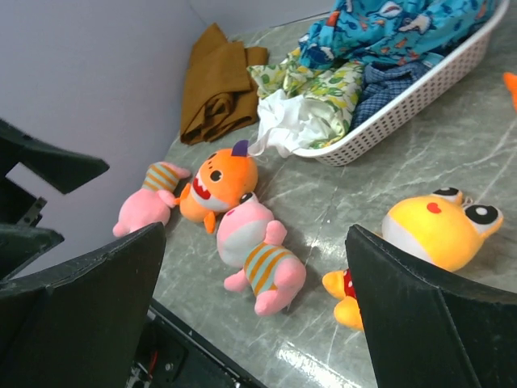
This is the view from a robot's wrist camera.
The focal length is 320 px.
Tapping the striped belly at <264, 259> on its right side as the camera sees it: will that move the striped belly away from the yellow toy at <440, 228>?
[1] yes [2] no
1
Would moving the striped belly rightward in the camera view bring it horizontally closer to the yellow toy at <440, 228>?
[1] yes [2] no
1
